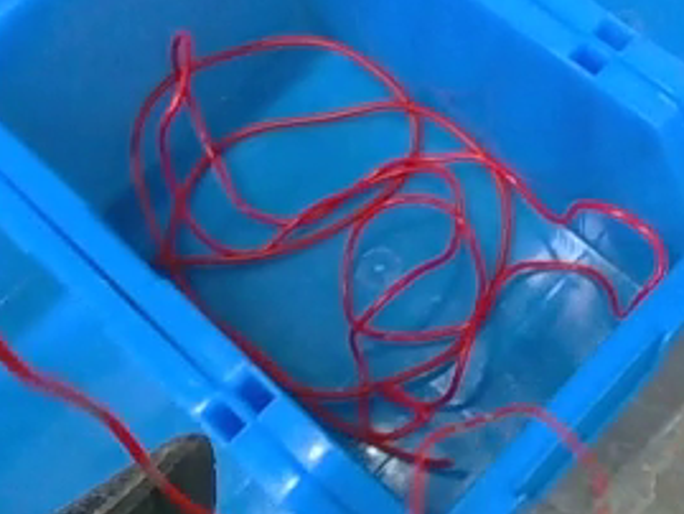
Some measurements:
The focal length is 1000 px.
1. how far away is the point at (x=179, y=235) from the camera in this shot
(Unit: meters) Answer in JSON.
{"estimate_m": 0.427}
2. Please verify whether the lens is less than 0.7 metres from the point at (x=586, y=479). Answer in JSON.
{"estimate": true}
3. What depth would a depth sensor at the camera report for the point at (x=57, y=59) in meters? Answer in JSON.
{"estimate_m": 0.374}
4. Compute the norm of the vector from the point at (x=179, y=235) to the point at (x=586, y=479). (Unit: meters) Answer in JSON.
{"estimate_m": 0.194}
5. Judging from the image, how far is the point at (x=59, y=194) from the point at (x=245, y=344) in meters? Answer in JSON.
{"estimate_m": 0.110}
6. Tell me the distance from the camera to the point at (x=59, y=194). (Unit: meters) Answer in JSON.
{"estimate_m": 0.318}
